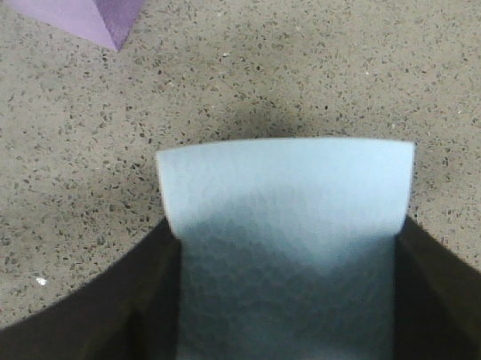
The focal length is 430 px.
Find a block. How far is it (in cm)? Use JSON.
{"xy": [284, 207], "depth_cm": 9.6}
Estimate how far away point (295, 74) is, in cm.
25.7
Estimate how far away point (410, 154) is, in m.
0.099
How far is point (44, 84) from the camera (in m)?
0.229
